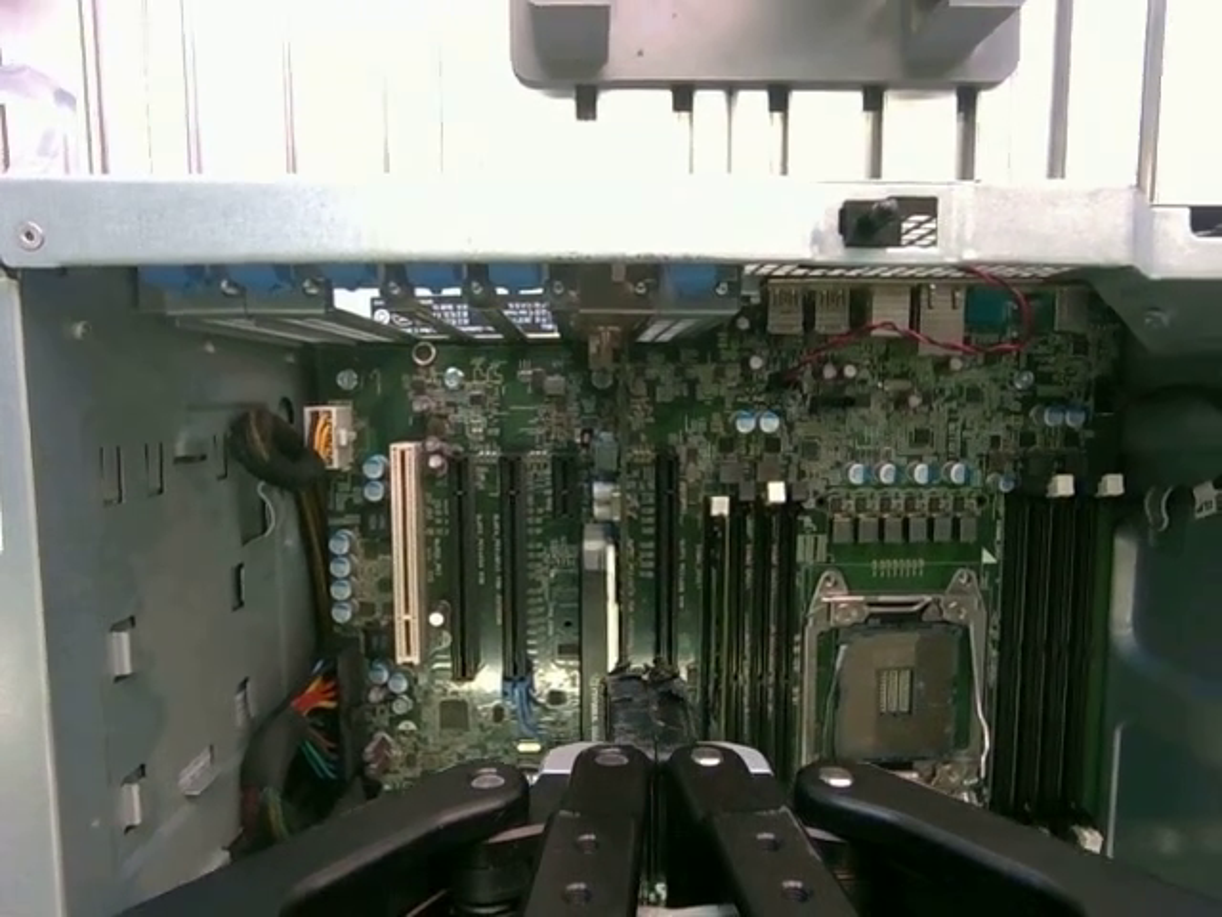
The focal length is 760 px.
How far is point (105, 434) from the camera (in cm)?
17.7
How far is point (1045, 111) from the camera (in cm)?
31.4
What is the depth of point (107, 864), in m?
0.176
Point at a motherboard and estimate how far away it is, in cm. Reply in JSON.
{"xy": [745, 514], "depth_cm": 29.8}
